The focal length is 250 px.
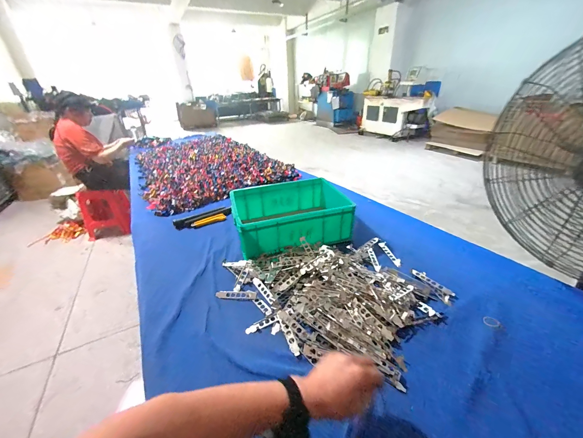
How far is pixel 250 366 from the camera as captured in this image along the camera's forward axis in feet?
1.745

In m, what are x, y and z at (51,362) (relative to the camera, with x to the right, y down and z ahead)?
(-1.329, 0.795, 1.389)

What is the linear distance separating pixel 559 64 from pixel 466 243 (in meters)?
0.629

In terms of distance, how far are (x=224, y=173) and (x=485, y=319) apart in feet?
4.866

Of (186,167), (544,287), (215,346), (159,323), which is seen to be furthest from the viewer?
(186,167)

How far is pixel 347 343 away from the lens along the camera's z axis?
54.0cm

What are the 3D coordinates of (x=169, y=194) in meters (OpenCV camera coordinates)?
(-0.671, -0.134, 1.374)

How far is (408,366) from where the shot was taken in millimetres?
516

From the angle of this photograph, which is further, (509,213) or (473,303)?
(509,213)

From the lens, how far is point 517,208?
0.719 m

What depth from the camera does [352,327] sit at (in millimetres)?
562

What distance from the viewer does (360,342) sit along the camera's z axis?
1.781ft

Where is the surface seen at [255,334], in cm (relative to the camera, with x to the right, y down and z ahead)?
(-8.7, 27.7, 60.0)

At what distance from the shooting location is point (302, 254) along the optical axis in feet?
2.580

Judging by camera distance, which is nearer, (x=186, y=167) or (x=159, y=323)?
(x=159, y=323)

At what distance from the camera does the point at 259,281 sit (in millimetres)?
741

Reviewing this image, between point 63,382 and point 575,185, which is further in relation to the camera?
point 63,382

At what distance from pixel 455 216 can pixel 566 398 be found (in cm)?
210.3

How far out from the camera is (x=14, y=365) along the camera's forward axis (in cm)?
136.0

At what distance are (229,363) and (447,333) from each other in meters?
0.496

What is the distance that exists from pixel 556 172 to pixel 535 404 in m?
0.526

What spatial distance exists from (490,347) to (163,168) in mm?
2025

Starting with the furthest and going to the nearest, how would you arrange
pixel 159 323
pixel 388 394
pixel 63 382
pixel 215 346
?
pixel 63 382 → pixel 159 323 → pixel 215 346 → pixel 388 394
